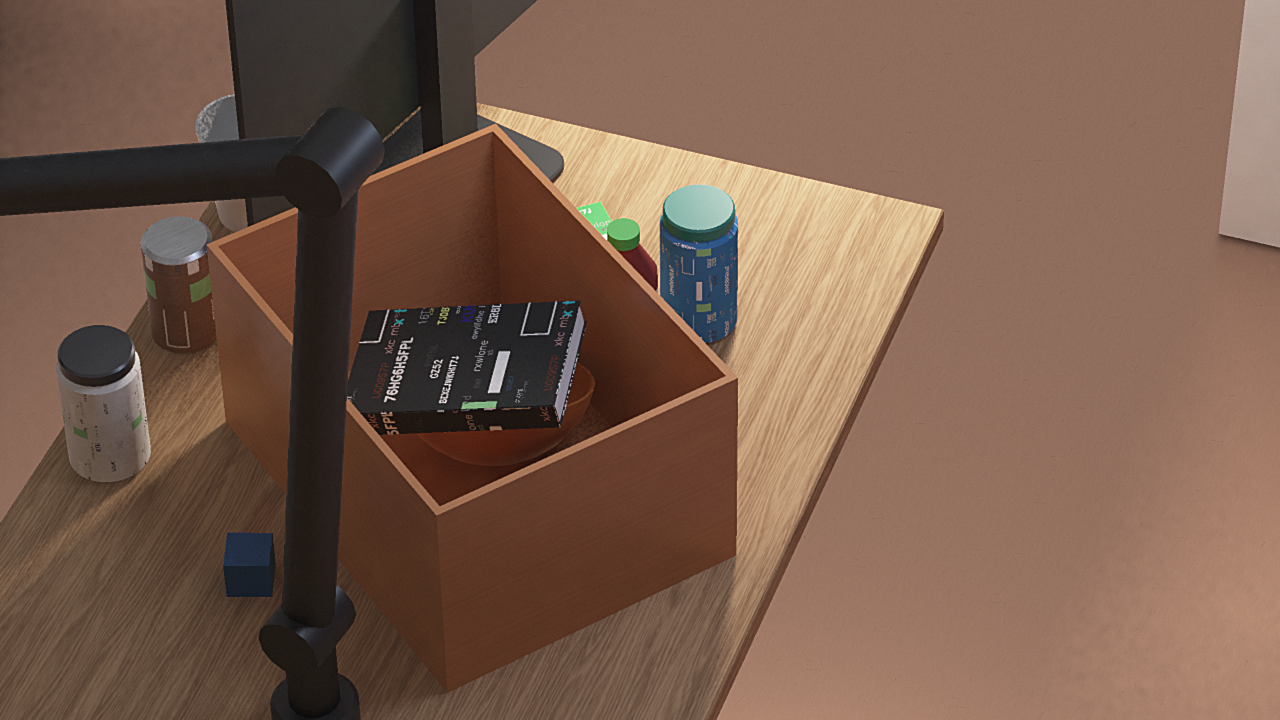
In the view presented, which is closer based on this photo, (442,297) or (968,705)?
(442,297)

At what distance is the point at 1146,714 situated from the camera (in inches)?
184.82

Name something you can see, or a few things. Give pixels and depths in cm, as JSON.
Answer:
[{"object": "can", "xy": [179, 284], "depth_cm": 388.3}]

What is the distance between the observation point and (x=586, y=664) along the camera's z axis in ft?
12.02

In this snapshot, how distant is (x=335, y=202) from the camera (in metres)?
3.11

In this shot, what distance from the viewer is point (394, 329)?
377.0 cm

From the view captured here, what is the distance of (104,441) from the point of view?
149.01 inches

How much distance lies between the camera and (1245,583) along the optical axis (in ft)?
15.87

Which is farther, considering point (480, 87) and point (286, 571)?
point (480, 87)

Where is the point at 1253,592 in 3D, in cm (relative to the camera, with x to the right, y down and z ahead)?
(70.3, 26.7, 482.7)

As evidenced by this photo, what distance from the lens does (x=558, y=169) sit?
4121 mm

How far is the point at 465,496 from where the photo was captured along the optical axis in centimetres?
350.3

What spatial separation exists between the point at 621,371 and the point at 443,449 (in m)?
0.18

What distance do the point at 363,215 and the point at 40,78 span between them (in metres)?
1.80

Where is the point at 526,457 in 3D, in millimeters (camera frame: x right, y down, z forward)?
(-102, 87, 3775)

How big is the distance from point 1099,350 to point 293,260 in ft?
5.21

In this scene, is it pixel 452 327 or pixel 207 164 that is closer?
pixel 207 164

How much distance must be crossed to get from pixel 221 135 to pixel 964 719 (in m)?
1.17
